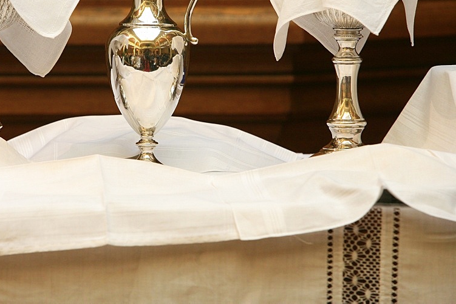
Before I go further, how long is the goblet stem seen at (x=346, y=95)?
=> about 0.5 ft
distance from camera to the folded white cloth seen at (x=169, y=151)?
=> about 4.6 ft
